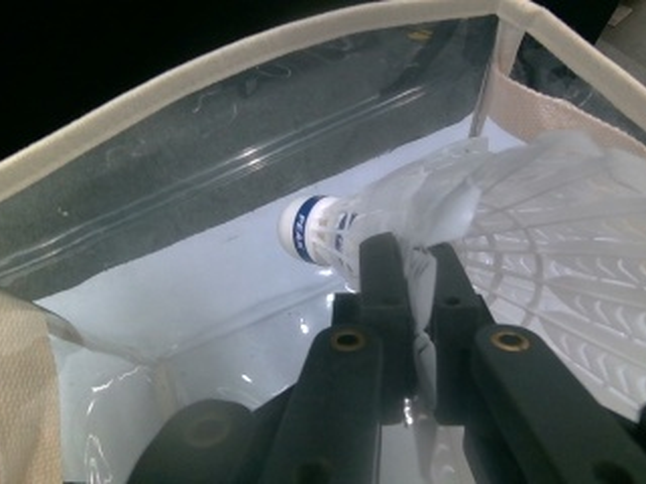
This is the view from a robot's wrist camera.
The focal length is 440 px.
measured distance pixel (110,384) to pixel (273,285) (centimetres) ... 13.1
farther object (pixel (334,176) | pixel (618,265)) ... pixel (334,176)
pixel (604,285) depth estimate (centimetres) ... 14.6
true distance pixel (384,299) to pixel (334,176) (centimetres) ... 30.8
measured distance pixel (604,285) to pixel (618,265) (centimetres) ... 0.9
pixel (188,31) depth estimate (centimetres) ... 65.4
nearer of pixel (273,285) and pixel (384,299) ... pixel (384,299)
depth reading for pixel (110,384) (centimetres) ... 31.9
